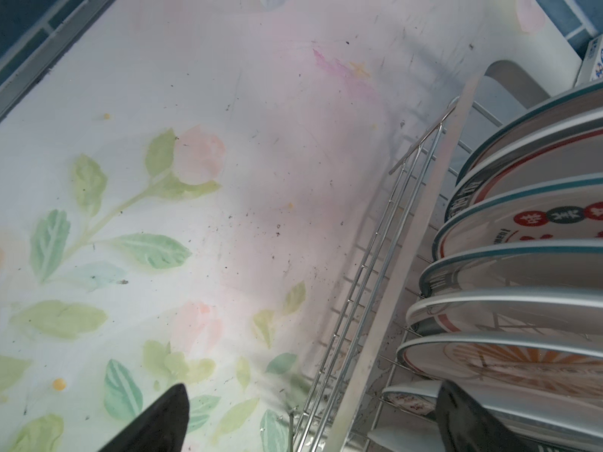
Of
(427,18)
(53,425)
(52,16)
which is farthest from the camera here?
(427,18)

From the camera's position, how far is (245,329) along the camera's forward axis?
0.698 feet

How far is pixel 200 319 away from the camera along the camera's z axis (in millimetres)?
206

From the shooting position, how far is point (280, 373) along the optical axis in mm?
215

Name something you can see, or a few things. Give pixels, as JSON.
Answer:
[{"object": "plates", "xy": [570, 269]}]

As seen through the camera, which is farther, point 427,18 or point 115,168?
point 427,18

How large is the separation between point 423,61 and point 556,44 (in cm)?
20.9

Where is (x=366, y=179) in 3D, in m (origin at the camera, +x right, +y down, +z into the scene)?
(0.065, -0.041, 0.253)

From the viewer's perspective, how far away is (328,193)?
0.242 m

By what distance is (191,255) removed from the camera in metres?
0.210

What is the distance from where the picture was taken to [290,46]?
0.818 ft

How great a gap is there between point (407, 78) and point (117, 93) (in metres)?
0.269

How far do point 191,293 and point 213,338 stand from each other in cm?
4.0

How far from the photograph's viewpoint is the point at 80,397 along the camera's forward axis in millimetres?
183

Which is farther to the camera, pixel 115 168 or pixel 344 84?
pixel 344 84

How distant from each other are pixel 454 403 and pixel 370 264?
0.520 ft

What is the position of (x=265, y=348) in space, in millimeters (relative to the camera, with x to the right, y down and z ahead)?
(-31, 100, 214)

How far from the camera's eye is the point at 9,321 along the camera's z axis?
0.591 ft
